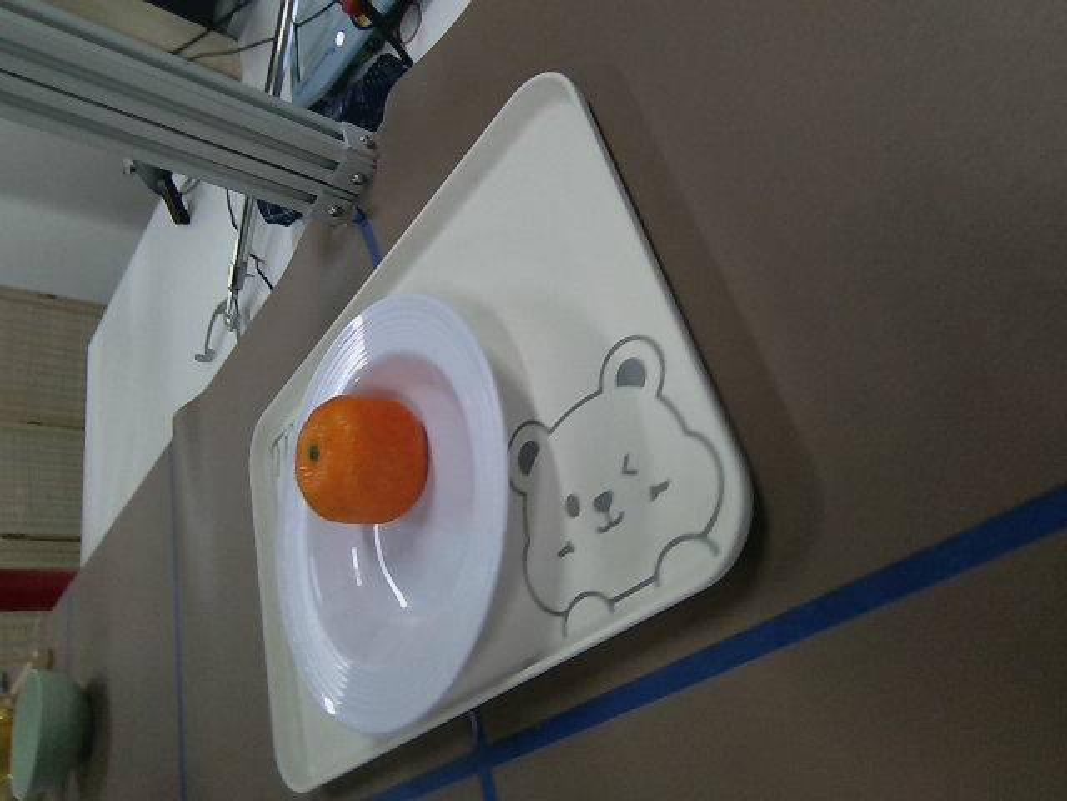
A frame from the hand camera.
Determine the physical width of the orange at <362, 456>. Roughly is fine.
Probably around 3 in.
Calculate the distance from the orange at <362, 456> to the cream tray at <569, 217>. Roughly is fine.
About 6 in.
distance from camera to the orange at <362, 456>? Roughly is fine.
Maybe 16 in.
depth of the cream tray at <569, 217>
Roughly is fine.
Somewhere near 15 in.
